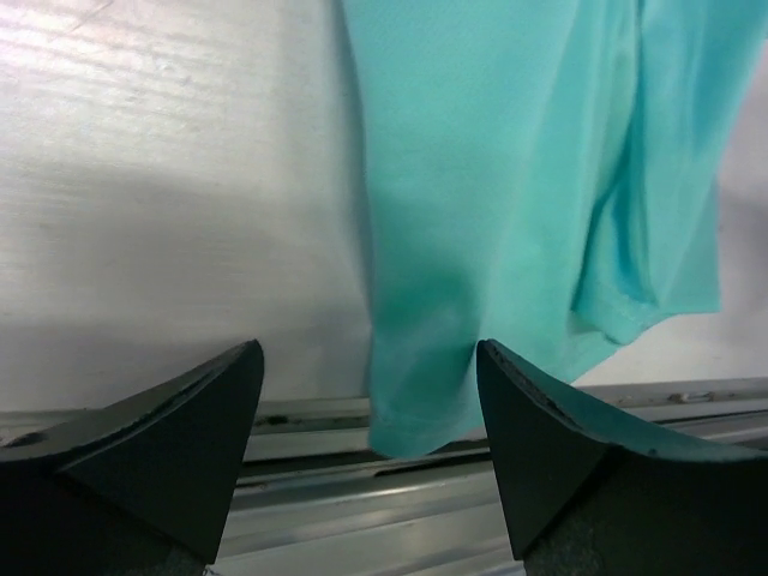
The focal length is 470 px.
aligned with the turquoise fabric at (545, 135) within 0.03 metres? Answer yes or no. No.
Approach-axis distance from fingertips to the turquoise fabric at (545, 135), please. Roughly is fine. Still 0.06 metres.
